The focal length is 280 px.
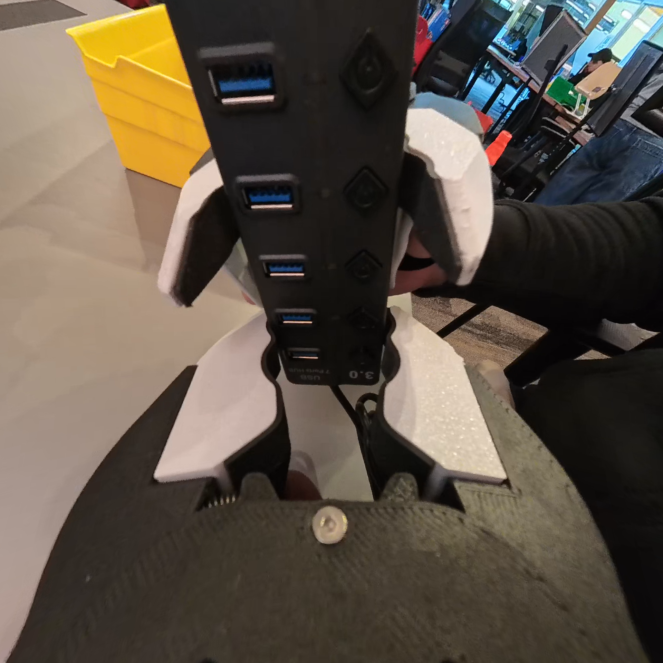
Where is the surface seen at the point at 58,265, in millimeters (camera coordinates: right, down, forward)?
(-210, -50, 213)

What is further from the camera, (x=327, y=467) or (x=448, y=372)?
(x=327, y=467)

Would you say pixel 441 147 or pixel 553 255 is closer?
pixel 441 147

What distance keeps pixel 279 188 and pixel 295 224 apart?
10 millimetres

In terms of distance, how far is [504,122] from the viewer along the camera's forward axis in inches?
154.24

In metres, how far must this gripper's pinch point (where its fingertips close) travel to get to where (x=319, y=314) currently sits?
0.040

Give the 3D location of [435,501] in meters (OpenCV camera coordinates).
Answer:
(0.024, 0.040, 0.065)

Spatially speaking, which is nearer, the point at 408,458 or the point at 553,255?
the point at 408,458

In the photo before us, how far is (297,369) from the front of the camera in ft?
0.419

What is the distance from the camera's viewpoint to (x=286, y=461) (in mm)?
192

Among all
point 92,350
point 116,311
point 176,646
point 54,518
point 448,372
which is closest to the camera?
point 176,646

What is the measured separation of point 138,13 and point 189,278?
0.376 meters

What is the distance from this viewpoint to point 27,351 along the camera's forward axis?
0.581 feet

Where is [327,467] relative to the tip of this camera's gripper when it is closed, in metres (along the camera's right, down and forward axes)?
(-0.003, 0.109, 0.060)

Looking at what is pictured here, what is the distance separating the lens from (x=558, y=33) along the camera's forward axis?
196.5cm

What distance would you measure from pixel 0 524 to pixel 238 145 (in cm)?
20.9

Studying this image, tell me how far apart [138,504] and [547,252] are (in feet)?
0.964

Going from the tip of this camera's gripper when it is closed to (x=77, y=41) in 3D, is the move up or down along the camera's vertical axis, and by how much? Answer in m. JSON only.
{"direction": "up", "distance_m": 0.205}

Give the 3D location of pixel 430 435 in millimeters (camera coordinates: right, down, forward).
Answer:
(24, 26, 69)

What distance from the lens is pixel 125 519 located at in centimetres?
5.3

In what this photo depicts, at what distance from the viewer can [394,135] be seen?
0.210 feet

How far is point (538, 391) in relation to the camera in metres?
0.306

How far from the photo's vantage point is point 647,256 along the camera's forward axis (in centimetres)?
24.1

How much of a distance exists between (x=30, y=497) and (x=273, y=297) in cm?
17.3

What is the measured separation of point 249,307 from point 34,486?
17.0cm

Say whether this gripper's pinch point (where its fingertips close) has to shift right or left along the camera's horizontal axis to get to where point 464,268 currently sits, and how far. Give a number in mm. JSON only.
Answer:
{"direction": "right", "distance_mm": 27}

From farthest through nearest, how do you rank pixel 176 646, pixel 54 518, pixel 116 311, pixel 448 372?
1. pixel 116 311
2. pixel 54 518
3. pixel 448 372
4. pixel 176 646
